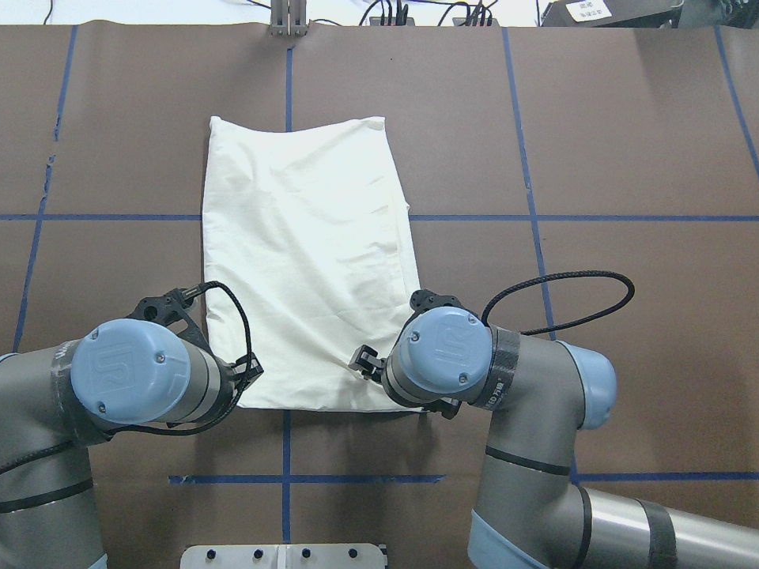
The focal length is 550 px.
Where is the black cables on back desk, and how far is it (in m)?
(389, 9), 1.138 m
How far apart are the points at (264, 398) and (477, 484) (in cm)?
31.5
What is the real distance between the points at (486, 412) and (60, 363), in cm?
59.3
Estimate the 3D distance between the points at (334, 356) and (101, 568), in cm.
43.3
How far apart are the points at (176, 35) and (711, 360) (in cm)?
104.1
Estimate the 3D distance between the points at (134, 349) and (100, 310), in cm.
47.4
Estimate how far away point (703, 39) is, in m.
1.04
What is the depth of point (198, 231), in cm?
89.2
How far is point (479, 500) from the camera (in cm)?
51.7
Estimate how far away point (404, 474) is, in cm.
76.2
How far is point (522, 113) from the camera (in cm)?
97.7
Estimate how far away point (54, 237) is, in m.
0.89
